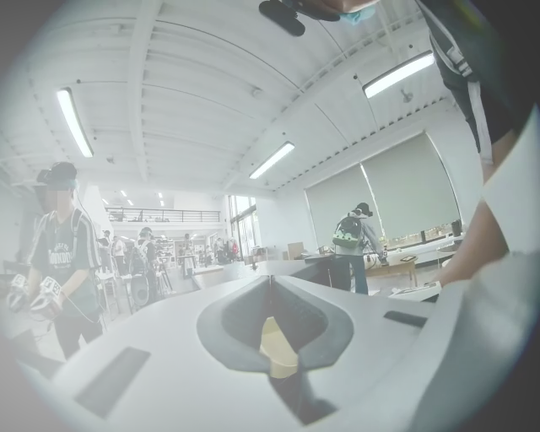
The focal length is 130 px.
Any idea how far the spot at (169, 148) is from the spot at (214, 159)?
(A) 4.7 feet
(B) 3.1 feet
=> B
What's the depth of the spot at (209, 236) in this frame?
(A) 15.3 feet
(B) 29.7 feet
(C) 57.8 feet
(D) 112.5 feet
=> A
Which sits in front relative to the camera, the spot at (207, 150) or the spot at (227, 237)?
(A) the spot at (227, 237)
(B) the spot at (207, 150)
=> B
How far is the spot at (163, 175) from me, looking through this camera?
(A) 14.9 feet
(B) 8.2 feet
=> B
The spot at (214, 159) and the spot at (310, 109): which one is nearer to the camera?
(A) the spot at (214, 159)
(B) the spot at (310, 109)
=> B
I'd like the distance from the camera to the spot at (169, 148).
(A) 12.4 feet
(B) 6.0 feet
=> B
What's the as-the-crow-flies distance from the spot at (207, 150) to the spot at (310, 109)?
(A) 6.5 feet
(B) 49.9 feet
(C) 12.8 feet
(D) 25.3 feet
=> A
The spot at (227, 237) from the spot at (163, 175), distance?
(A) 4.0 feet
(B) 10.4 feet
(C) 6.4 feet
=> B
